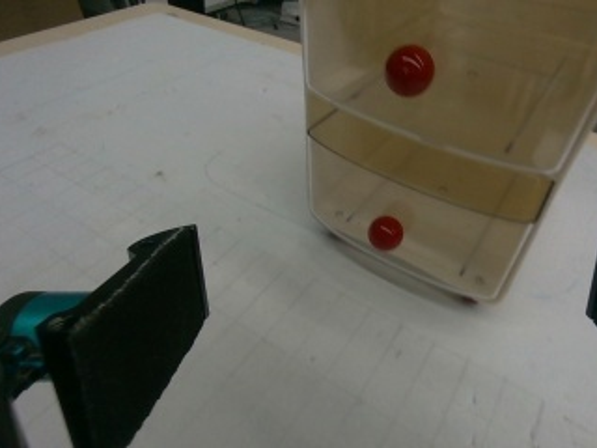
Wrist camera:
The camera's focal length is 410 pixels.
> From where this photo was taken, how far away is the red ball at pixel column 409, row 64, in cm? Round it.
Roughly 15 centimetres.
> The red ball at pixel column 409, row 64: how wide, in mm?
Roughly 17 millimetres.
